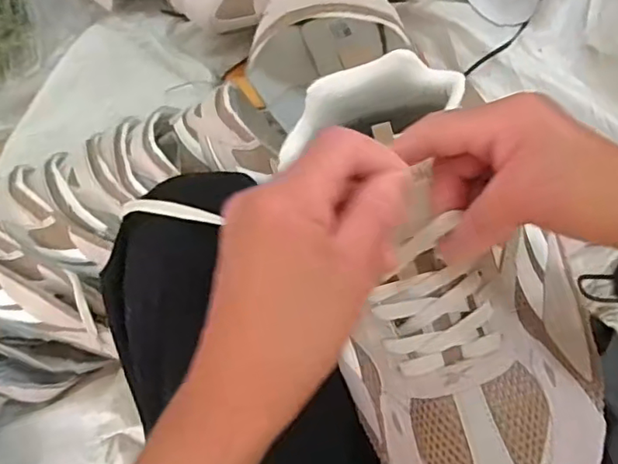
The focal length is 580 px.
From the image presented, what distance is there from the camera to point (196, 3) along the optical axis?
2.196 ft

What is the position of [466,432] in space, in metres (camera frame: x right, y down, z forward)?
(0.080, 0.099, 0.292)

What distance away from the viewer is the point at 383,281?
30.3 centimetres

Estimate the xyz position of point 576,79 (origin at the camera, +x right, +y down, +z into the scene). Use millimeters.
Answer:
(346, -196, 700)

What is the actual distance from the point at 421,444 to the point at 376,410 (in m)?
0.03

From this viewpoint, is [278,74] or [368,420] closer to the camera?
[368,420]

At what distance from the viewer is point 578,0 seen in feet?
2.32

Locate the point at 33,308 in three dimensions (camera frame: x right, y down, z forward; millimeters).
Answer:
(-249, 67, 563)

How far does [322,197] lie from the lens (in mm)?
211

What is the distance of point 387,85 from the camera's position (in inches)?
13.19

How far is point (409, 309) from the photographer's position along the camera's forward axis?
30.5 centimetres

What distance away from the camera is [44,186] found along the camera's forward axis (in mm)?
572

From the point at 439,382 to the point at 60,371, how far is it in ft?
1.49

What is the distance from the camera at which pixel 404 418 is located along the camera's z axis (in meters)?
0.32

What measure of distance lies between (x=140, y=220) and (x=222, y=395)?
0.551 feet

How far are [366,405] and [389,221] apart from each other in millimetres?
155

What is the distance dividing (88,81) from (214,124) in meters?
0.27

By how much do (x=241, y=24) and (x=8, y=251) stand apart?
343mm

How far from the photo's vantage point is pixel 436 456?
11.88 inches
